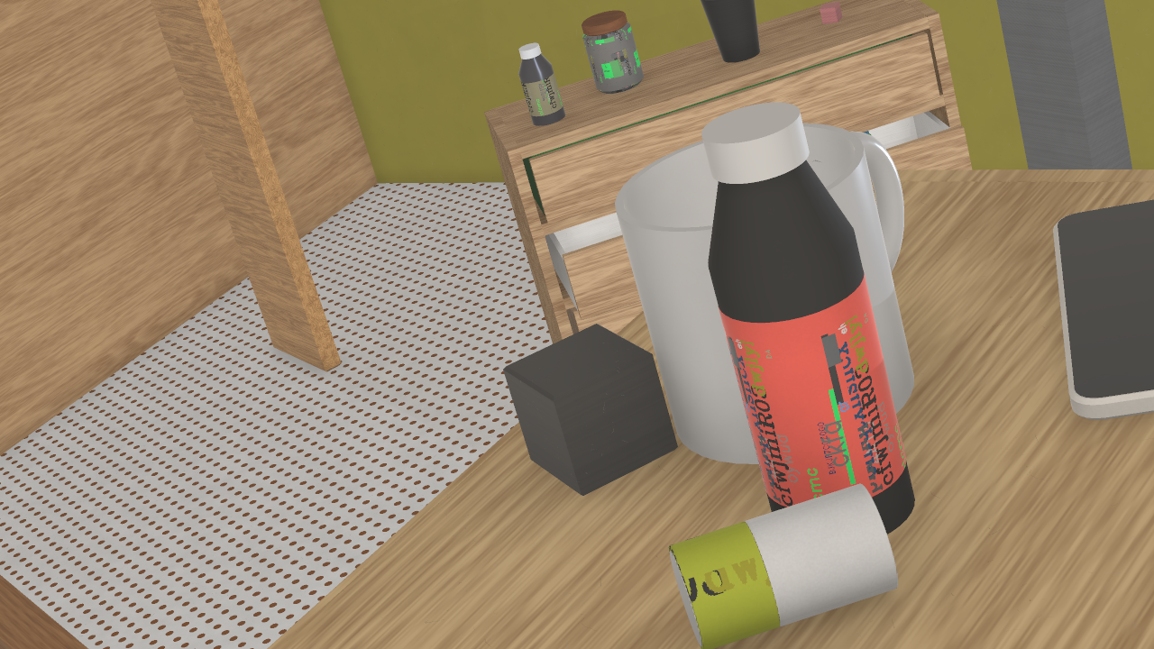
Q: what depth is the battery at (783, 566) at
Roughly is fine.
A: Close to 63 cm.
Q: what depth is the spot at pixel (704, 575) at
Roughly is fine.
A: Close to 63 cm.
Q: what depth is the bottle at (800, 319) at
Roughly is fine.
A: Close to 64 cm.
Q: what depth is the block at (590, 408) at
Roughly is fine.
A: Close to 74 cm.
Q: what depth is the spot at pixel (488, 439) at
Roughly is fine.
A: Close to 371 cm.
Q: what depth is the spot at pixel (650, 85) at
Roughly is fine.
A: Close to 318 cm.
